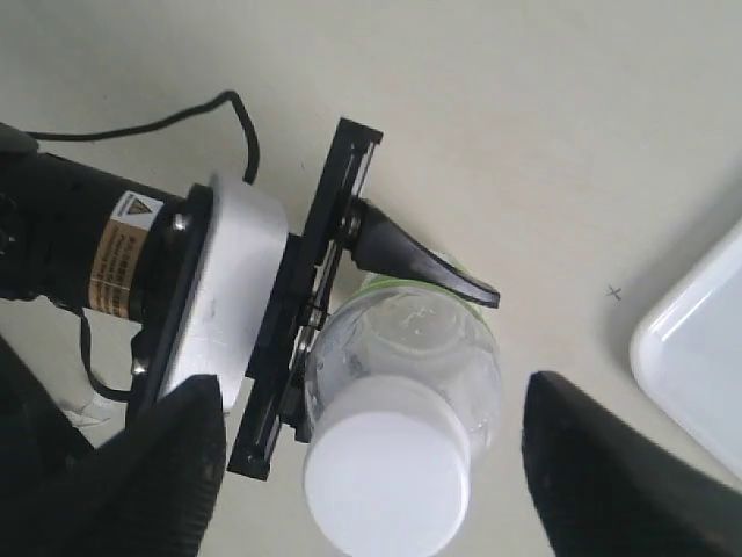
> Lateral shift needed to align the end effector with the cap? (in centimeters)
0.3 centimetres right
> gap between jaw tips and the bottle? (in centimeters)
3.2 centimetres
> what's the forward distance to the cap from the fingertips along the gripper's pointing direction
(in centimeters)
0.8 centimetres
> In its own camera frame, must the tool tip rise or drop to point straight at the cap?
Down
